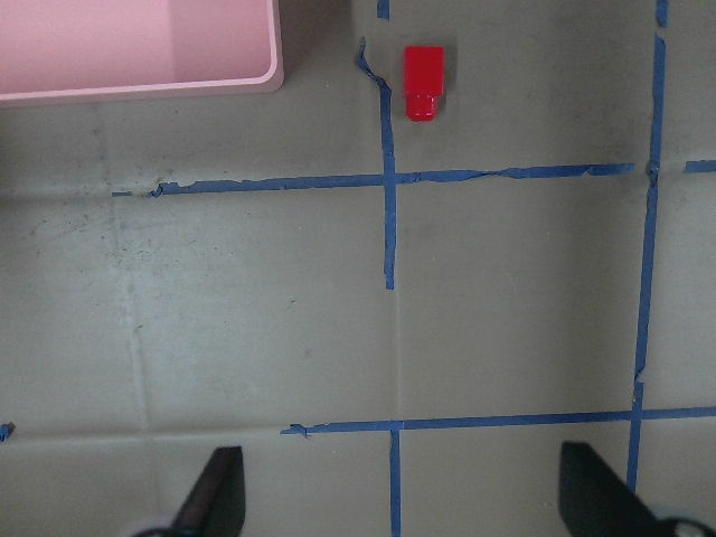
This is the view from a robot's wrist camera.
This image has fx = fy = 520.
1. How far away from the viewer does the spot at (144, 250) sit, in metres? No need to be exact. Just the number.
0.48
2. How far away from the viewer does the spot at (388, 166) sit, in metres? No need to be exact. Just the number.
0.47
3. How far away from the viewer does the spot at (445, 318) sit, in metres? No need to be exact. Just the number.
0.49
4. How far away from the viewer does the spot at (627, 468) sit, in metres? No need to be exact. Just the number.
0.52
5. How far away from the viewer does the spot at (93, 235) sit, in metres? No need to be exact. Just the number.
0.48
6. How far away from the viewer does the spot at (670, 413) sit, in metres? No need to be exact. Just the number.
0.51
